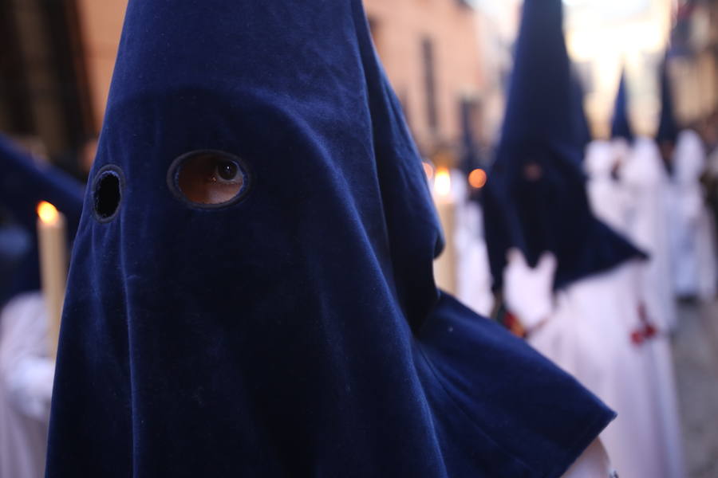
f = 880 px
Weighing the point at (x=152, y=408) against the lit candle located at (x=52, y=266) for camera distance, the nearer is the point at (x=152, y=408).
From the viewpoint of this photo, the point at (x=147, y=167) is one hundred eighteen centimetres away.
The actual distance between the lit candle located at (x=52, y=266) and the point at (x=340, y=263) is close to fifty-seven centimetres.
